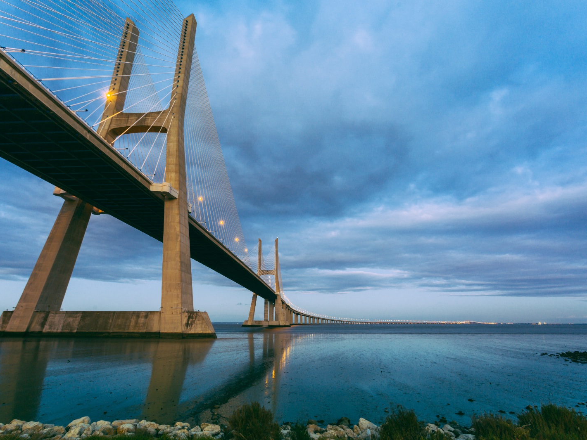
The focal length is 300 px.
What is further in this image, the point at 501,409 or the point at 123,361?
the point at 123,361

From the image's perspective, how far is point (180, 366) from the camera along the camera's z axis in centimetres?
1520

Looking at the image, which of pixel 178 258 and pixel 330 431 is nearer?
pixel 330 431

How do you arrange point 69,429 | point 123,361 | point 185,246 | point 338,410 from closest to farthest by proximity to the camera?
point 69,429 → point 338,410 → point 123,361 → point 185,246

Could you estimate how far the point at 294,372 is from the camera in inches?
627

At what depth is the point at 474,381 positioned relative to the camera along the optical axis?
1514 cm

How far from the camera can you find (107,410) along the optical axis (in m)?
8.10

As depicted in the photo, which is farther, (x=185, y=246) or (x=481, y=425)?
(x=185, y=246)

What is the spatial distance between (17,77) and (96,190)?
16101mm

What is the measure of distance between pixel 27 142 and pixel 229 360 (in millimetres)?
23220

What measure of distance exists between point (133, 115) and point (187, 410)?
36374mm

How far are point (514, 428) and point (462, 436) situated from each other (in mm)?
1102

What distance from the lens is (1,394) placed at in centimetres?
931

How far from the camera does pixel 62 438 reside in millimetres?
5760

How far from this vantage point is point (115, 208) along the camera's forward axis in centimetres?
3620

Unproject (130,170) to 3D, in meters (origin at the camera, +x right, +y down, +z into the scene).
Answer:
(-15.15, -4.60, 27.97)

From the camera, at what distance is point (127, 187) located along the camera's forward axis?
30.8 m

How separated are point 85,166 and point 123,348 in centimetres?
1607

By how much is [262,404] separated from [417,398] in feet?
19.9

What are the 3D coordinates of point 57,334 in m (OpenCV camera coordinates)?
(-24.10, 11.73, 30.65)

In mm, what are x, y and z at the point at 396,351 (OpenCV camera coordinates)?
(9836, 12599, 29264)

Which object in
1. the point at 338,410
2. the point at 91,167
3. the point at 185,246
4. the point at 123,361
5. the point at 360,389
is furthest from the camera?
the point at 185,246

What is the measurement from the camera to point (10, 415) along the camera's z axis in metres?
7.41
